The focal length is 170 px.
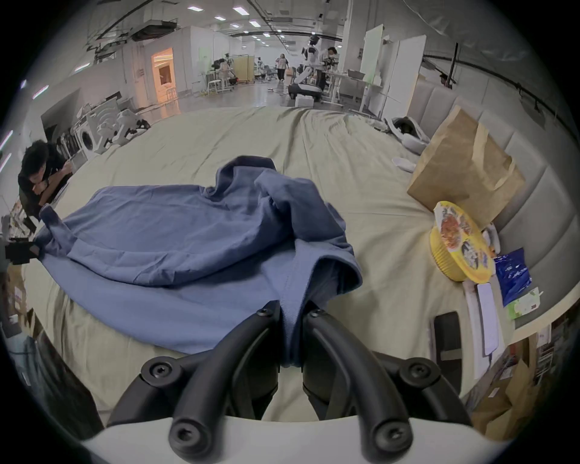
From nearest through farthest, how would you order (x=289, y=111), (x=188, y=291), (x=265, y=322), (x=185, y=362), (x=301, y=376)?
(x=185, y=362), (x=265, y=322), (x=301, y=376), (x=188, y=291), (x=289, y=111)

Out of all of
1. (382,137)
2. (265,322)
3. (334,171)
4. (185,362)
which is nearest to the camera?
(185,362)

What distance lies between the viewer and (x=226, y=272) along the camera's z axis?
0.644 feet

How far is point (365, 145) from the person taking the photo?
0.481 m

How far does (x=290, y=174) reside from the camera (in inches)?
13.47

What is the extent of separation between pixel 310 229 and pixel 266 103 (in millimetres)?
3702

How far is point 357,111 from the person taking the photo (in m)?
2.817

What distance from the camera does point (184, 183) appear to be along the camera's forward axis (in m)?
0.306

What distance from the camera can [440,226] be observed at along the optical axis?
22.0cm

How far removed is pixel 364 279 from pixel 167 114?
5090 millimetres

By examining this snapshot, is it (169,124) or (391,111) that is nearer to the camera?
(169,124)

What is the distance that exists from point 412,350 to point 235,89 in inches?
244.90

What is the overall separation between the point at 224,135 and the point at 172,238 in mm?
387

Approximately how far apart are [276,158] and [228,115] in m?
0.465

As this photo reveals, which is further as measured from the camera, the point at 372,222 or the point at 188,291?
the point at 372,222

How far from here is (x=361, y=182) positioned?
349mm

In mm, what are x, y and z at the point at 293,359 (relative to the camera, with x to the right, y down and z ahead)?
(2, 75, 84)

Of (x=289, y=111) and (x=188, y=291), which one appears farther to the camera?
(x=289, y=111)

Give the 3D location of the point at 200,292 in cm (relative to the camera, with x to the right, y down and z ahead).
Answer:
(-10.7, 7.1, 18.0)

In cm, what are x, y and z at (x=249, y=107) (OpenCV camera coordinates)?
(-20.1, -61.1, 68.6)

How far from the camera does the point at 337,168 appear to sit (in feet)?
1.221

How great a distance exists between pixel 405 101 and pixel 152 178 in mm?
2853

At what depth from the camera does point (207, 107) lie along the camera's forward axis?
276.5cm
